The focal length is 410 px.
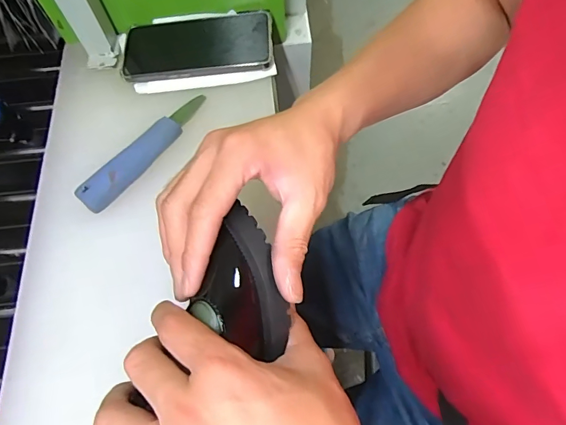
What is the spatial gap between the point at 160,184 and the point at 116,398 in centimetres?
20.9

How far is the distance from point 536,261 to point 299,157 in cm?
15.0

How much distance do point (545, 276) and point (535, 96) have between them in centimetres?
9.7

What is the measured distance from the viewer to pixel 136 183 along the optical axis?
0.385 m

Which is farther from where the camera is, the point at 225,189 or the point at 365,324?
the point at 365,324

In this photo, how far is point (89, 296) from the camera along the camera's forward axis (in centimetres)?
36.8

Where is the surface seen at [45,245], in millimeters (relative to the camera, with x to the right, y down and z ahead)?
(-211, 30, 363)

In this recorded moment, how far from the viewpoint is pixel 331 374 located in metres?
0.234

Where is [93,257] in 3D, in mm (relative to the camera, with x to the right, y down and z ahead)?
(-172, 41, 372)

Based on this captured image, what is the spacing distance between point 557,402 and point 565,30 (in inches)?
8.27

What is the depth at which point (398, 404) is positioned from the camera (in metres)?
0.460

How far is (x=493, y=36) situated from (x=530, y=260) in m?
0.237

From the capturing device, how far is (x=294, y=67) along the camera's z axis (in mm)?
530

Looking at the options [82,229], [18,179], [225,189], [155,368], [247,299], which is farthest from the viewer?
[18,179]

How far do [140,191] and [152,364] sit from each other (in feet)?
0.663

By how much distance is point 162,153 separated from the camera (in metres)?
0.398

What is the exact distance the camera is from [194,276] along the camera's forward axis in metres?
0.252

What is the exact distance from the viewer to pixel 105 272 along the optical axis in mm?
374

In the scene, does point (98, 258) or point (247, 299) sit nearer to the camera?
point (247, 299)

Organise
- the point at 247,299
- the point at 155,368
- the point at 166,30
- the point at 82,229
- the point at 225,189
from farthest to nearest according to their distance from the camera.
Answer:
the point at 166,30, the point at 82,229, the point at 247,299, the point at 225,189, the point at 155,368

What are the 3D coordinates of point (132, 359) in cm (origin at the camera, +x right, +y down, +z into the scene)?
(-8.4, 8.2, 22.7)

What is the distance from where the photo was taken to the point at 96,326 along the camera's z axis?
1.198 ft

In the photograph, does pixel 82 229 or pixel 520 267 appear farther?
pixel 82 229
